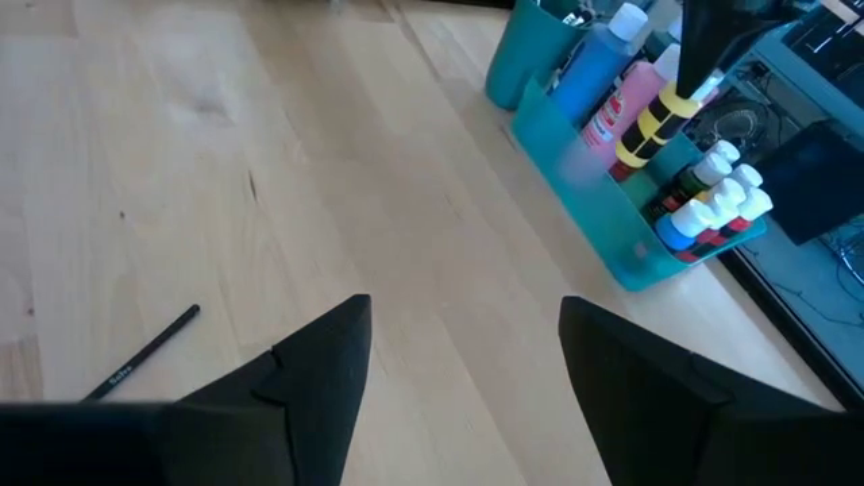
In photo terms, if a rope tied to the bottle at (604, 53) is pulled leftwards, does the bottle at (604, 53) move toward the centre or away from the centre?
toward the centre

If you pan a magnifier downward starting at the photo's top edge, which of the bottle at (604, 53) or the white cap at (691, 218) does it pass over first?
the bottle

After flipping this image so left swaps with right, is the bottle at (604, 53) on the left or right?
left

